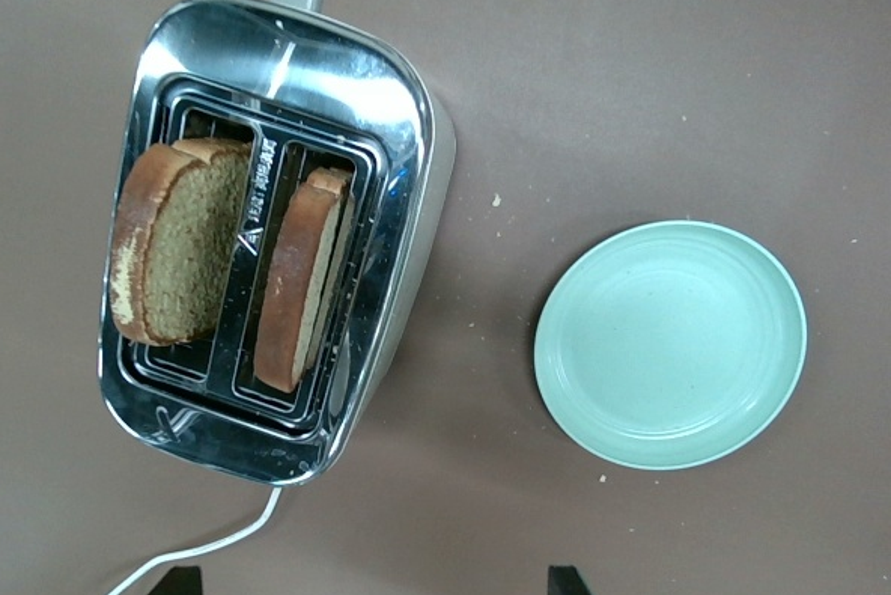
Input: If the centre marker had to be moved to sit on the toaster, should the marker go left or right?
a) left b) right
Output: a
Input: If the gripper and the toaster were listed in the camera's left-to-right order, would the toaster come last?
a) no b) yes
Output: a
